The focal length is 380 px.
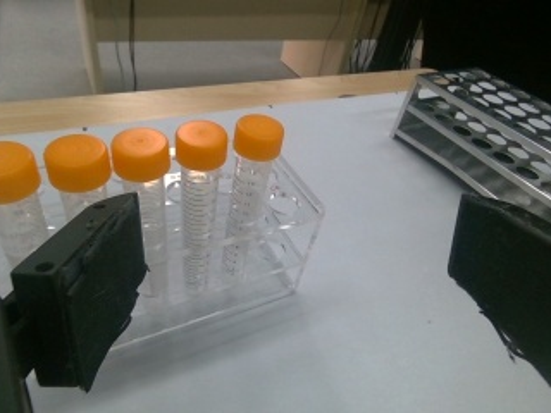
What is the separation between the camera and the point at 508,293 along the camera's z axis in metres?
0.082

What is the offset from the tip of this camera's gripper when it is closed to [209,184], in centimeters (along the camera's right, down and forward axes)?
(-3.2, -1.1, 4.2)

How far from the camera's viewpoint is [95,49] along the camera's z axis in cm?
138.4

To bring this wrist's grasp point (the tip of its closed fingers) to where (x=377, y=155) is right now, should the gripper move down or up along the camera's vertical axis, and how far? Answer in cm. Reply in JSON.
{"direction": "up", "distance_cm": 5.4}

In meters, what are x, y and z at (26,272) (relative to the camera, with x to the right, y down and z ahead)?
(-0.041, 0.011, 0.059)

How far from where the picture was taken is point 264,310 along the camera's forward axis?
232 mm

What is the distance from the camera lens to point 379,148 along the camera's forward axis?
1.321 ft

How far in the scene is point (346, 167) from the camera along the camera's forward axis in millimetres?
365

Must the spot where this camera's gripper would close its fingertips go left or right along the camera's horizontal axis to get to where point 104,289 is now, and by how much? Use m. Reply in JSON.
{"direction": "left", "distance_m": 0.038}

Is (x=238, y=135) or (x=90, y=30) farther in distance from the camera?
(x=90, y=30)

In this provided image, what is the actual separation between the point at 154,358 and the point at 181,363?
0.015 meters

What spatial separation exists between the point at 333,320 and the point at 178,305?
0.316 feet

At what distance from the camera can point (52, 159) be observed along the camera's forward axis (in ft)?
0.393

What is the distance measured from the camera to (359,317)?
241 mm

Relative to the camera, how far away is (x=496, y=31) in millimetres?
1190

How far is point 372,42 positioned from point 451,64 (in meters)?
0.557

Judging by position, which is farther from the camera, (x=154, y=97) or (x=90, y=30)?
(x=90, y=30)

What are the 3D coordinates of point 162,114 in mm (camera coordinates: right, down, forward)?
(-128, -105, 419)

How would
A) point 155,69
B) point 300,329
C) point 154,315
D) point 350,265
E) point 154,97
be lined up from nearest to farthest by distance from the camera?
1. point 154,315
2. point 300,329
3. point 350,265
4. point 154,97
5. point 155,69

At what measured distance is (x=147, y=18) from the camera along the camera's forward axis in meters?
1.350

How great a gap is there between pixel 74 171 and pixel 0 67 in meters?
2.207

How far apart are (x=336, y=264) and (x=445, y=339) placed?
0.271 ft

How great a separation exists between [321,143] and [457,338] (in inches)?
8.72

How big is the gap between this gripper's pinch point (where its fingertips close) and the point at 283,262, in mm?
120

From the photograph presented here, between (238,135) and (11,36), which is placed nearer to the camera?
(238,135)

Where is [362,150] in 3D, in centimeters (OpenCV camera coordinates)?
(9.0, -5.8, 39.3)

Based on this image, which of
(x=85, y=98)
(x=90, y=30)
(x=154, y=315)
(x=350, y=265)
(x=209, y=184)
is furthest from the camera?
(x=90, y=30)
